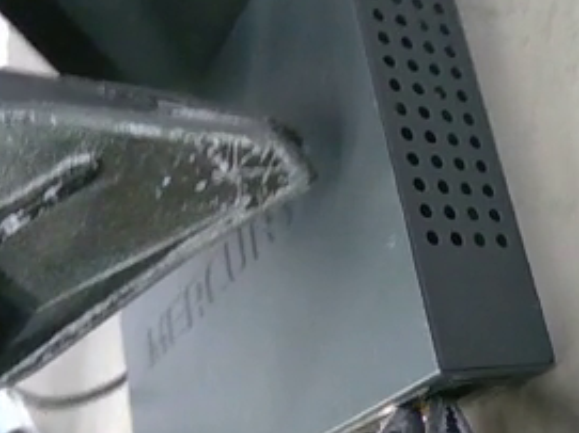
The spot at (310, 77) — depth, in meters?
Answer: About 0.171 m
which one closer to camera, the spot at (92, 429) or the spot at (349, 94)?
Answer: The spot at (349, 94)
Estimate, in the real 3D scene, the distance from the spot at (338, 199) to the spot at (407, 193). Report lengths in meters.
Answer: About 0.019 m
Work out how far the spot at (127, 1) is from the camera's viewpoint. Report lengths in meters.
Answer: About 0.216 m
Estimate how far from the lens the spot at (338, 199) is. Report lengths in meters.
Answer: About 0.157 m
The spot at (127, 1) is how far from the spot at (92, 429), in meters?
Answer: About 0.269 m
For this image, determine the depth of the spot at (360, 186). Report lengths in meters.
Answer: About 0.151 m
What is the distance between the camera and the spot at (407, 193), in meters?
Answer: About 0.141 m
